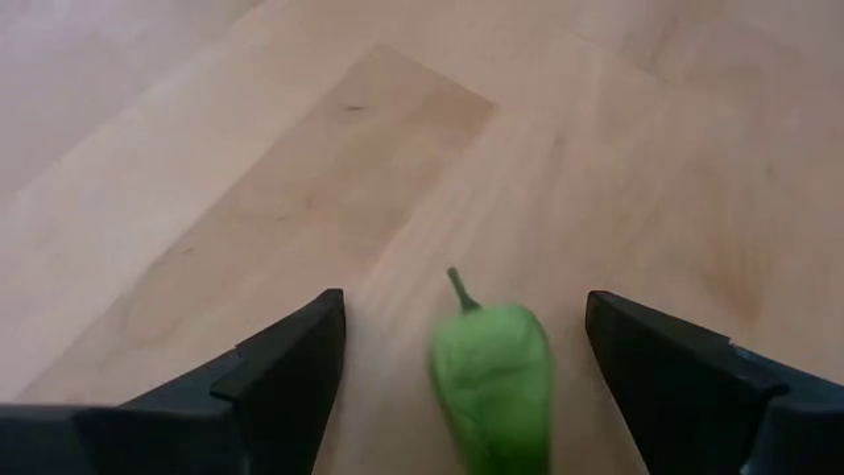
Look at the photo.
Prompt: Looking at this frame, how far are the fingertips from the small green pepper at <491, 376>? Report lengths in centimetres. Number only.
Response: 1.7

